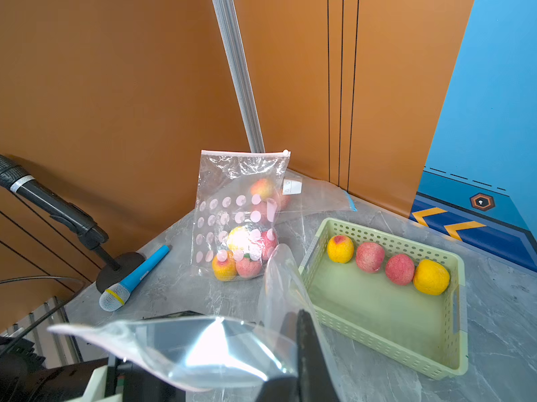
Looking from the camera, where would a wedge on the blue toy microphone at (136,275) stop it from drifting sideways into the black microphone at (35,190), left or right? Left
If every pixel's x is replaced by image width minus x, does the peaches then sit to the right or left of the blue toy microphone at (136,275)? Left
If the image were rotated 180 degrees in its own plane, which side of the peaches would the black microphone at (35,190) be on, right or left? Right
With the gripper at the image centre, which of its sides is more likely to bump the pale green perforated basket at (394,351), right or left? Right
